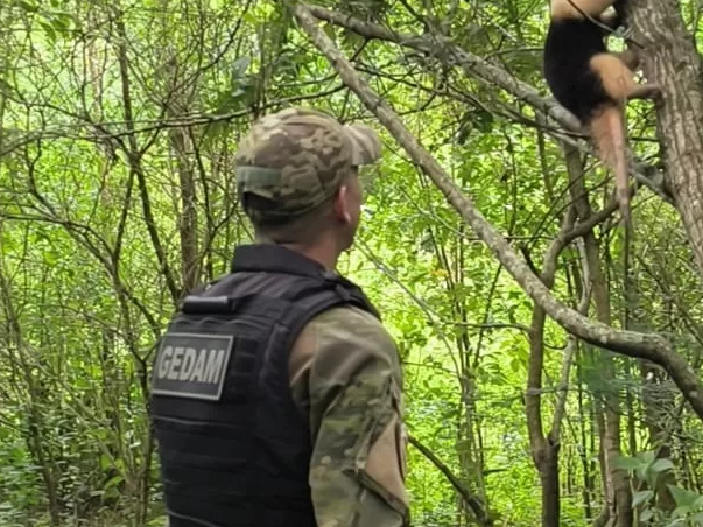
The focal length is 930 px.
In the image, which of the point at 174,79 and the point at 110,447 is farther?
the point at 110,447

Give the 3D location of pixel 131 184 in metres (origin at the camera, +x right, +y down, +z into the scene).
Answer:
(-1.27, -0.46, 5.49)

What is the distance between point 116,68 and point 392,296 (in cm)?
294

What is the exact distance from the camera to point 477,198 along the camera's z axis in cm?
615

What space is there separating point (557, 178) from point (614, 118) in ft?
7.50

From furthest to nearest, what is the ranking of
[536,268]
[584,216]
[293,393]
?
[536,268] > [584,216] > [293,393]

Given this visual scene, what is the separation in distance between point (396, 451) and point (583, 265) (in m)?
3.25

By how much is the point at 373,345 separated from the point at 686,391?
118 cm

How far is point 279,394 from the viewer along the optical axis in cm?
144

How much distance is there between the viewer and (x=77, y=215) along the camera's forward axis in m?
5.80

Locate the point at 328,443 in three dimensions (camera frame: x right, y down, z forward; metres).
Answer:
(-0.03, 0.26, 1.37)

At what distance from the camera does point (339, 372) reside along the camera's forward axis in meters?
1.38

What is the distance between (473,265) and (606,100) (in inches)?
138

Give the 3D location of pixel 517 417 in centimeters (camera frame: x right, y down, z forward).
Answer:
(131, 122, 737)

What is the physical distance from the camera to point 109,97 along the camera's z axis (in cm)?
563

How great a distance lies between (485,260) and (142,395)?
2574mm

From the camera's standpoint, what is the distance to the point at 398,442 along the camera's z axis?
144 centimetres

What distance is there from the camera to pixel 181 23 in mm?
4799

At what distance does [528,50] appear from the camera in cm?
408

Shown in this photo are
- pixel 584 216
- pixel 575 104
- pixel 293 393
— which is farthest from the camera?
pixel 584 216

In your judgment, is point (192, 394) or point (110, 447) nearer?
point (192, 394)

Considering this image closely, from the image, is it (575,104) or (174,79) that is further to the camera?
(174,79)

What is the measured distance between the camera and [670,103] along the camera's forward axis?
238cm
